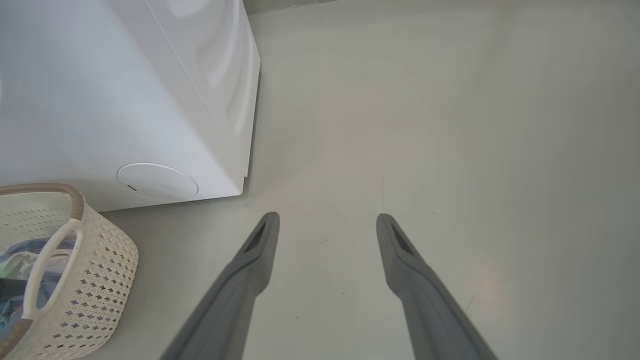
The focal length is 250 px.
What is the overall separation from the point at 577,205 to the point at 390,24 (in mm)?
569

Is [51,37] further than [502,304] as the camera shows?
No

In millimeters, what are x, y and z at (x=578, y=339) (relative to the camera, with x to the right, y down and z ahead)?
(295, 184, 260)

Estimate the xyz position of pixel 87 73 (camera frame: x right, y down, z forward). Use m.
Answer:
(-0.196, -0.089, 0.201)

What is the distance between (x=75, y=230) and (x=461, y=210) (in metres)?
0.485

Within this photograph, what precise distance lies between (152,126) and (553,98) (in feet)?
2.139

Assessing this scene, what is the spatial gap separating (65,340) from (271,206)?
0.923 feet

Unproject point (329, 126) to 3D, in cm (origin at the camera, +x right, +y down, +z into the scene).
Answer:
(2.0, -9.9, 47.5)

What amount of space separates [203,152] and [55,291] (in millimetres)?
207

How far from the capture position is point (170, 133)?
268mm

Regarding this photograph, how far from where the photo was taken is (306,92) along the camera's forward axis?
0.537 m

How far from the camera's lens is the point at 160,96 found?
227 mm

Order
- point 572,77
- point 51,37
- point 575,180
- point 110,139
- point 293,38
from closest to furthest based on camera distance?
point 51,37, point 110,139, point 575,180, point 572,77, point 293,38

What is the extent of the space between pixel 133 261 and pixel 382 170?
40.4 centimetres

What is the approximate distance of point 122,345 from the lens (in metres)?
0.312

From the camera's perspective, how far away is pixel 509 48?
538 mm

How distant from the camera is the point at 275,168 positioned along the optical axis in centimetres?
43.7

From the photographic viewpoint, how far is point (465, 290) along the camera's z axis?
0.302 metres

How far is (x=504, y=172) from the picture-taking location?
0.380 m

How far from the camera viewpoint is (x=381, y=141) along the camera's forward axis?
0.441 metres

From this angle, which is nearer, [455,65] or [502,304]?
[502,304]

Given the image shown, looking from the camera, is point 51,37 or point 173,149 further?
point 173,149

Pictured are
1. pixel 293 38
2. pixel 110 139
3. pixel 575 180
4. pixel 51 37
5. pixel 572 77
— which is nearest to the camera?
pixel 51 37
